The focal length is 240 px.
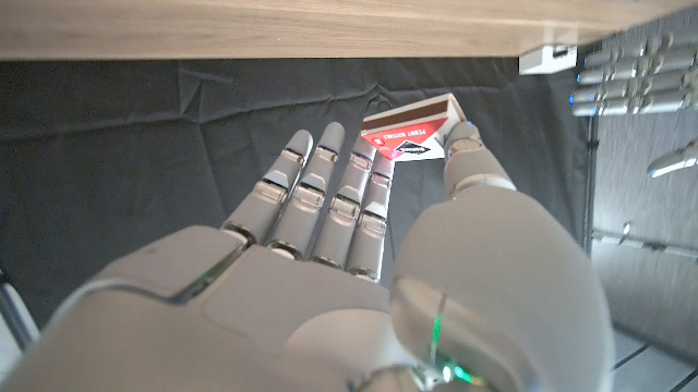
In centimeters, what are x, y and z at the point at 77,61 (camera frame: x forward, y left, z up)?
(41.4, 47.0, 22.6)

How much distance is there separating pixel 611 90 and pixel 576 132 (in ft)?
2.24

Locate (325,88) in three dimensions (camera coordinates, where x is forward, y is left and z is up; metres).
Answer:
(0.542, 0.062, 0.240)

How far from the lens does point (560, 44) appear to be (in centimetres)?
64.7

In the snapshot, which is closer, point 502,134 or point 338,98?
point 338,98

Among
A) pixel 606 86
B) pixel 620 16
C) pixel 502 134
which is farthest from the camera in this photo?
pixel 502 134

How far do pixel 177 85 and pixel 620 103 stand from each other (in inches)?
27.31

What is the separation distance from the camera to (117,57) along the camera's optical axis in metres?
0.41

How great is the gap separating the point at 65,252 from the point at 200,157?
0.29 meters

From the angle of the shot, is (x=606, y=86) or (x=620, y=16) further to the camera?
(x=620, y=16)

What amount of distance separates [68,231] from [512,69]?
3.602ft

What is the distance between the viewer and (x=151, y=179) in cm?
47.7

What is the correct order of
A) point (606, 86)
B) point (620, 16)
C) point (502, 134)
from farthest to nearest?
point (502, 134) > point (620, 16) > point (606, 86)

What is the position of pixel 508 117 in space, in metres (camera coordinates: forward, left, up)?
(0.722, -0.463, 0.241)

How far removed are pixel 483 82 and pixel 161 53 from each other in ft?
2.43

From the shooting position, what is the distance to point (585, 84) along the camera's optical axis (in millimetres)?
325

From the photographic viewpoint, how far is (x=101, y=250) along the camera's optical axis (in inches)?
18.73

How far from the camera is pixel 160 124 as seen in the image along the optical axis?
0.47 metres

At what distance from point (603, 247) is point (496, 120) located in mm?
900

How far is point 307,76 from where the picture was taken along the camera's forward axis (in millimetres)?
526

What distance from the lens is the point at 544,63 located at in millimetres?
675

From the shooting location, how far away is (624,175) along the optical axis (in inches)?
38.68

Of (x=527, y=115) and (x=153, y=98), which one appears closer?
(x=153, y=98)
